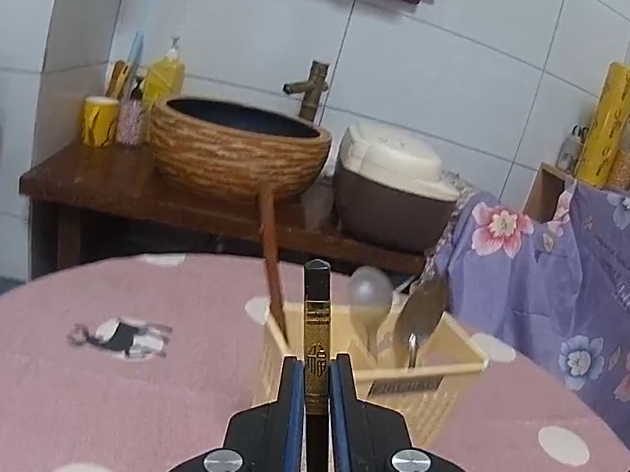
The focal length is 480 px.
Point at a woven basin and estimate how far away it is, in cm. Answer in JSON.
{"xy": [213, 146], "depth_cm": 81.8}
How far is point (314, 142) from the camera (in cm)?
89.4
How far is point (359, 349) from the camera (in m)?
0.34
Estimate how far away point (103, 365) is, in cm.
41.3
